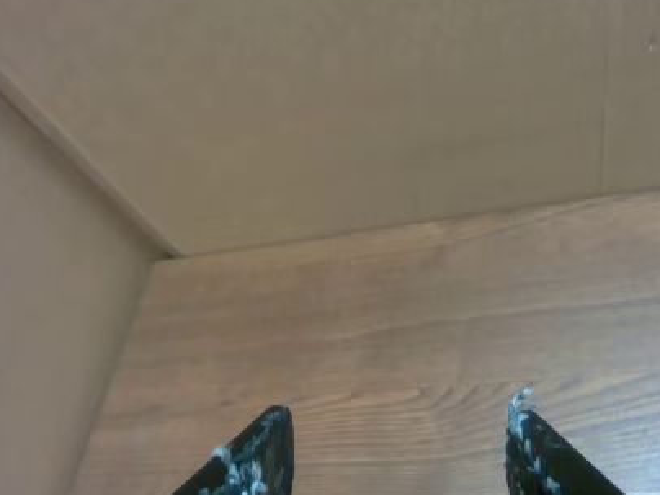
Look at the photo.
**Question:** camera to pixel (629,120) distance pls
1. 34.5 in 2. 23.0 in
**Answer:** 2. 23.0 in

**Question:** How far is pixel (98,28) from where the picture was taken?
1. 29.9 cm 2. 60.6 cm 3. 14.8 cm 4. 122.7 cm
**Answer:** 2. 60.6 cm

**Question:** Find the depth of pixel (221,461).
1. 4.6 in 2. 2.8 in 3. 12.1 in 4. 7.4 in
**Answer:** 2. 2.8 in

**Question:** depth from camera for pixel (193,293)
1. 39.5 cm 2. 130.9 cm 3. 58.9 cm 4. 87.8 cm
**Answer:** 4. 87.8 cm

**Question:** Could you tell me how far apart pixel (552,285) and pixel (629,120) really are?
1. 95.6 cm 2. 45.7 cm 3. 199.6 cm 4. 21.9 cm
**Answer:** 4. 21.9 cm

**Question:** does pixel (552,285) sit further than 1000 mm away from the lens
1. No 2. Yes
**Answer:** 1. No

